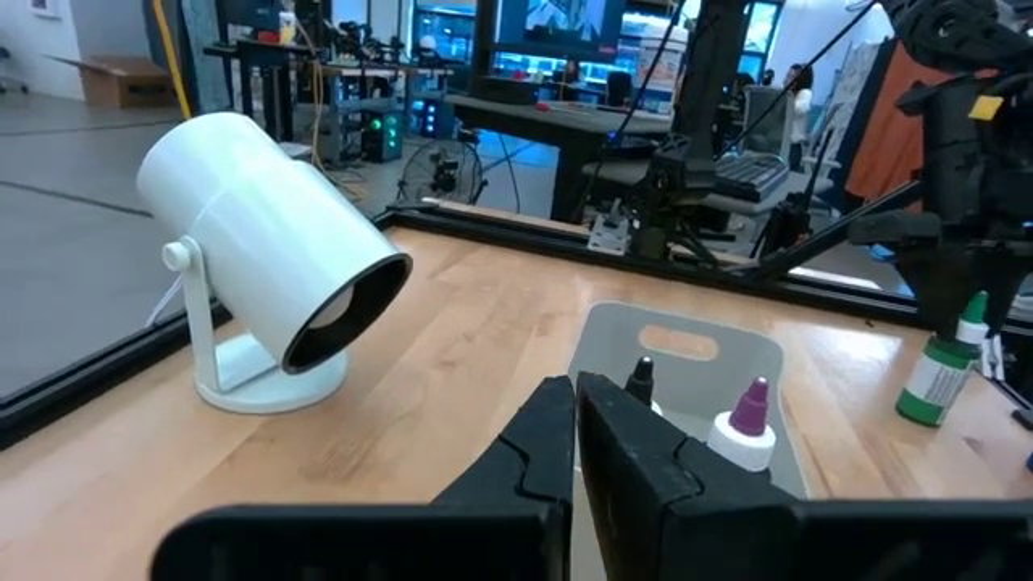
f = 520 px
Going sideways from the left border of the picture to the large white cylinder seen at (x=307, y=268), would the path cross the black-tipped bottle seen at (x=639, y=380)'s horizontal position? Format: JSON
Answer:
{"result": "no"}
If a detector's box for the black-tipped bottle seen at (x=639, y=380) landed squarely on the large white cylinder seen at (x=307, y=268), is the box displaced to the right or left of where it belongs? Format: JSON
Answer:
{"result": "left"}
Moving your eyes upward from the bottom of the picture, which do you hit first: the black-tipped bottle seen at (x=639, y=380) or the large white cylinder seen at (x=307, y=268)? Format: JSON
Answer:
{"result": "the black-tipped bottle"}
